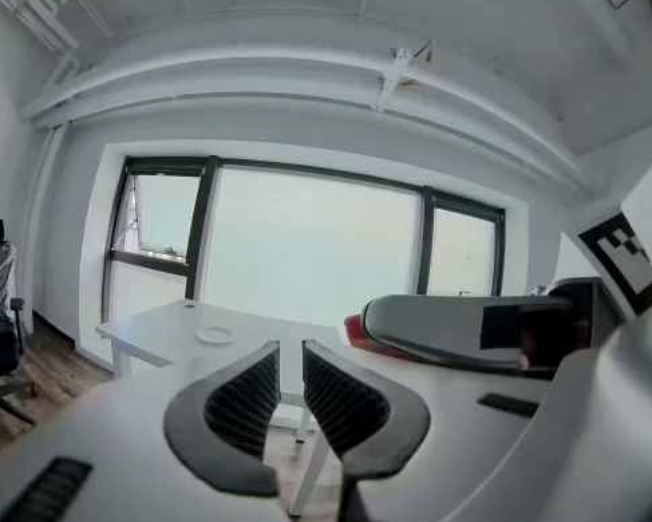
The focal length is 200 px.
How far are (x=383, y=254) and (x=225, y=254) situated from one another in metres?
1.156

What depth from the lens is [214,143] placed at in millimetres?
1039

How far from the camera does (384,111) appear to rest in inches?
38.70

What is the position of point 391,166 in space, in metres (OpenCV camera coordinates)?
(0.442, -0.601, 1.228)

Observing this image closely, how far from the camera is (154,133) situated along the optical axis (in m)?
0.919

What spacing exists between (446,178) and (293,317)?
1438mm

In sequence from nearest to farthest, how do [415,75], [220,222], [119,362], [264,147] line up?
[119,362] < [415,75] < [264,147] < [220,222]

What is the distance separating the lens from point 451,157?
1210 millimetres

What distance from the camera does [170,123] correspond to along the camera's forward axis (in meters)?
0.935

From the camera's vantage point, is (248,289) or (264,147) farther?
(248,289)

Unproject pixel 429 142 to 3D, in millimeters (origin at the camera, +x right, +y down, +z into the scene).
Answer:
(717, -767, 1183)

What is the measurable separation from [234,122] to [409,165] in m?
1.132

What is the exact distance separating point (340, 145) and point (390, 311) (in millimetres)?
1228

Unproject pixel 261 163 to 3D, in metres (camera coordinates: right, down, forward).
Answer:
(-0.453, -0.708, 1.313)

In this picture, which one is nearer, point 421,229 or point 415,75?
point 415,75

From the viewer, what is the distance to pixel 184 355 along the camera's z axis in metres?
0.495

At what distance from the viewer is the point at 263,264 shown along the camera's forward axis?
137.7cm

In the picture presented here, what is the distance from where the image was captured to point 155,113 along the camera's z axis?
0.905 metres

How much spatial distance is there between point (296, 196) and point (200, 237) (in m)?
0.758

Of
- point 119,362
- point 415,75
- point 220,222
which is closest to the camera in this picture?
point 119,362

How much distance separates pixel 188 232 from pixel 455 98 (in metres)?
2.130

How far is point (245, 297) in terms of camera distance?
1.365 meters

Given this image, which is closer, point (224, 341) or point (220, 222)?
point (224, 341)
